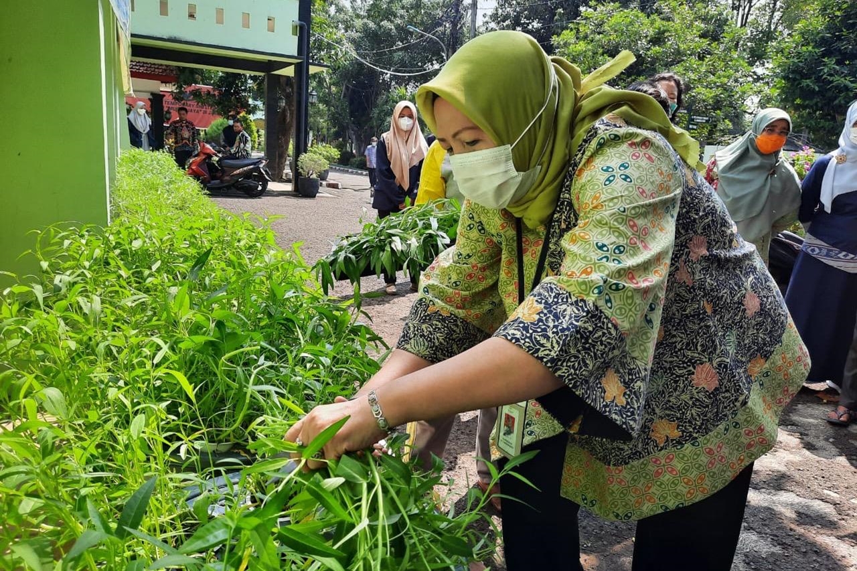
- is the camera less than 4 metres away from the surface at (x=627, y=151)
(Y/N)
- Y
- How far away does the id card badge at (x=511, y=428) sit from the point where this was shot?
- approx. 1.8 metres
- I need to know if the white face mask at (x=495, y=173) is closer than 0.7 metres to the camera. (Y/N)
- N
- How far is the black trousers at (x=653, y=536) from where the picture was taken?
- approx. 2.0 metres
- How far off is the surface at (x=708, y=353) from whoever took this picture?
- approx. 1.8 metres
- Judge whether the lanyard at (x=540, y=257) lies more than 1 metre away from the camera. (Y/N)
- Y
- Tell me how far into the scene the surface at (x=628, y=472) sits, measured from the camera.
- approx. 1.8 metres
